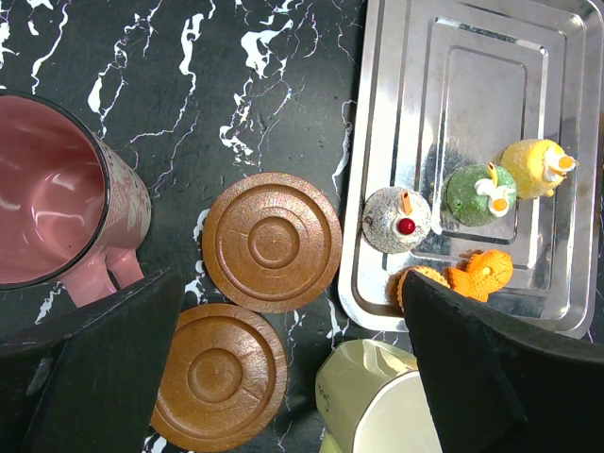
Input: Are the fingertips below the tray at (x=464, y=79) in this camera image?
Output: yes
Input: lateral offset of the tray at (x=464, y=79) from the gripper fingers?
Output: 15.8cm right
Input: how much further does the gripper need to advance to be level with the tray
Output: approximately 24.6cm
